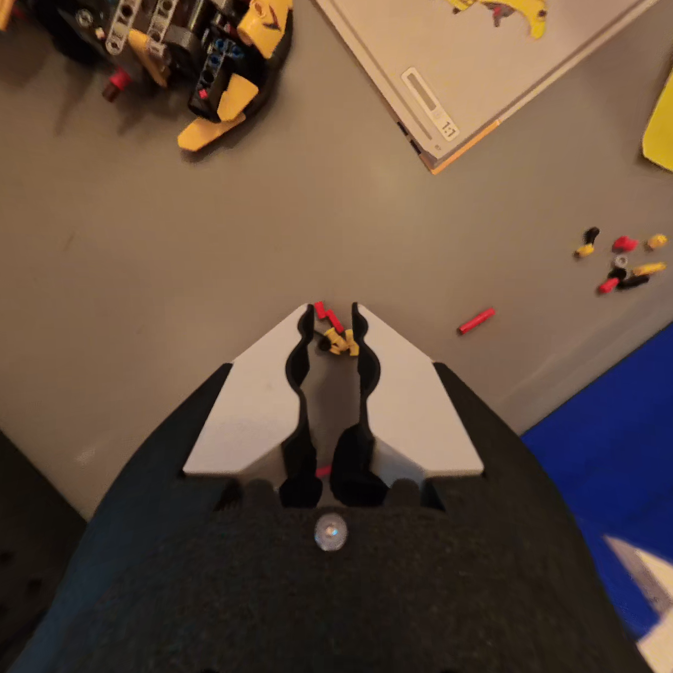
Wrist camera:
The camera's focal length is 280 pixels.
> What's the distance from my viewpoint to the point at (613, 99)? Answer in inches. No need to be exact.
Around 7 inches.
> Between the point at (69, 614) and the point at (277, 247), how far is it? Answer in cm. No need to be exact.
Just about 16 centimetres.
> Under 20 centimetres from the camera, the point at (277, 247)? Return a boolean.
true
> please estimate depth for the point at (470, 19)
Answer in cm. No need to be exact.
It's roughly 16 centimetres from the lens.
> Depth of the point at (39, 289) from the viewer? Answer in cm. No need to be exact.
Approximately 16 centimetres.
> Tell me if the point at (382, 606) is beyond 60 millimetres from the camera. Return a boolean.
false
